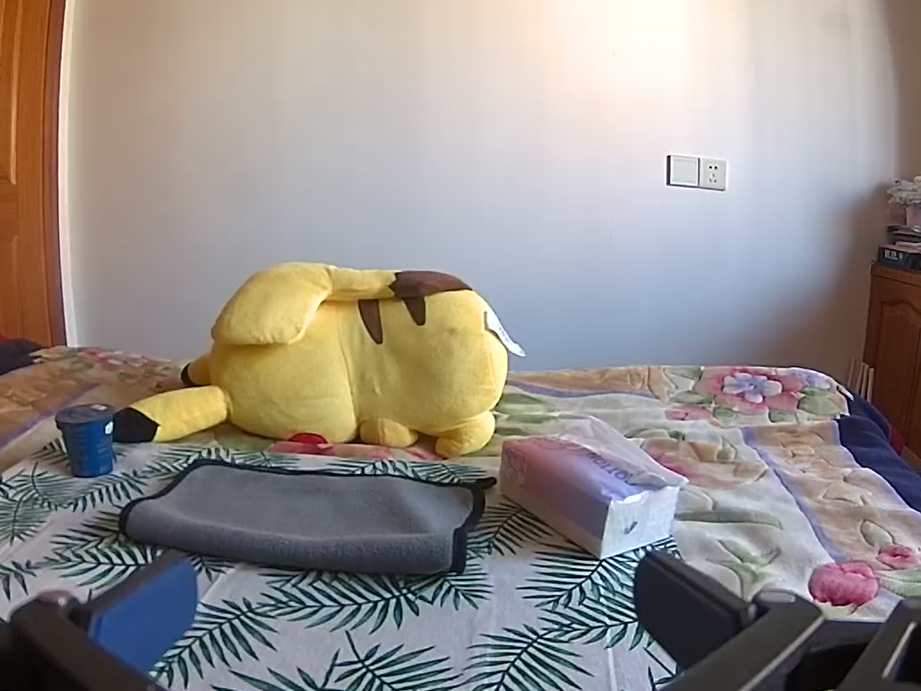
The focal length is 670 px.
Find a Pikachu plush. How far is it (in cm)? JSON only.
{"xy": [383, 358], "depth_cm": 79.8}
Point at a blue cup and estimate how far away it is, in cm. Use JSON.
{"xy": [84, 426], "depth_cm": 61.4}
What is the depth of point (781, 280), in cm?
163.4
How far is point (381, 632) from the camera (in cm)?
41.8
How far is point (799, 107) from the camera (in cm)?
149.2
